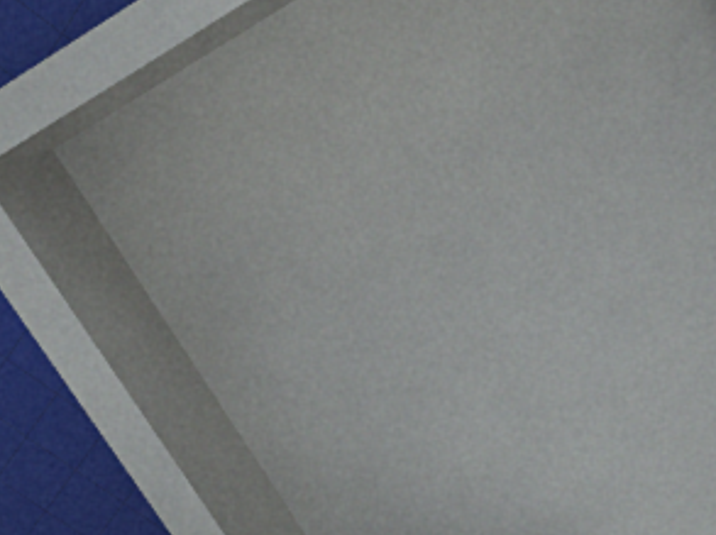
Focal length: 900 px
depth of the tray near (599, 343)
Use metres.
About 0.165 m from the camera.
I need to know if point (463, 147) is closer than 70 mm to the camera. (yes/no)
No
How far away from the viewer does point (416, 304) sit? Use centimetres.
16.6 cm.
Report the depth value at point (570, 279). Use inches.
Estimated at 6.4 in.
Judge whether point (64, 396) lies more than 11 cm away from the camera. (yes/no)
Yes
